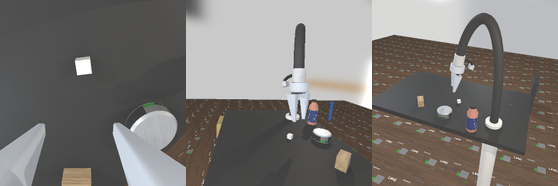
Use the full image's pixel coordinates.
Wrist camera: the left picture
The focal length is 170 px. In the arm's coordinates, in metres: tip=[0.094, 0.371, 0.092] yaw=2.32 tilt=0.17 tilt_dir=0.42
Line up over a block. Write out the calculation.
Block: pixel (83, 65)
Where the gripper would land: (82, 89)
Offset right in the image ≈ 0.002 m
Offset up in the image ≈ 0.040 m
Image right, in the arm's axes = (cos(yaw), sin(yaw)) = (cos(2.32), sin(2.32)) = (-0.681, 0.732)
Image up, in the arm's axes = (-sin(yaw), cos(yaw)) = (-0.732, -0.681)
Move = offset right × image right + offset up × image up = 0.002 × (-0.681, 0.732) + 0.040 × (-0.732, -0.681) = (-0.031, -0.026) m
New position = tip + move = (0.094, 0.371) + (-0.031, -0.026) = (0.063, 0.345) m
Length of the move = √((-0.031)² + (-0.026)²) = 0.040 m
Lined up to begin with (within 0.02 m)? 0.040 ≥ 0.02, so no
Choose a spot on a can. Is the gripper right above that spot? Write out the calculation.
Can: pixel (153, 124)
Where the gripper would land: (82, 89)
Offset right in the image ≈ 0.107 m
Offset up in the image ≈ -0.041 m
Image right, in the arm's axes = (cos(yaw), sin(yaw)) = (cos(2.32), sin(2.32)) = (-0.681, 0.732)
Image up, in the arm's axes = (-sin(yaw), cos(yaw)) = (-0.732, -0.681)
Move = offset right × image right + offset up × image up = 0.107 × (-0.681, 0.732) + (-0.041) × (-0.732, -0.681) = (-0.043, 0.106) m
New position = tip + move = (0.094, 0.371) + (-0.043, 0.106) = (0.051, 0.477) m
Length of the move = √((-0.043)² + 0.106²) = 0.114 m
Lined up (within 0.02 m)? 0.114 ≥ 0.02, so no
